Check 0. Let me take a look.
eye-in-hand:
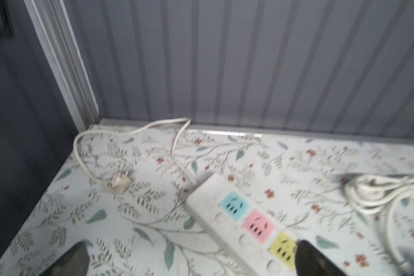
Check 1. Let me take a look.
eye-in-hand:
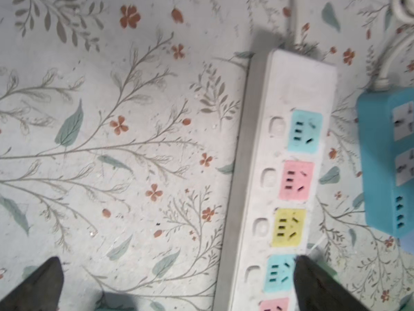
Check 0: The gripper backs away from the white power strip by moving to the left.
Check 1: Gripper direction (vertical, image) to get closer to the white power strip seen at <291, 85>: up.
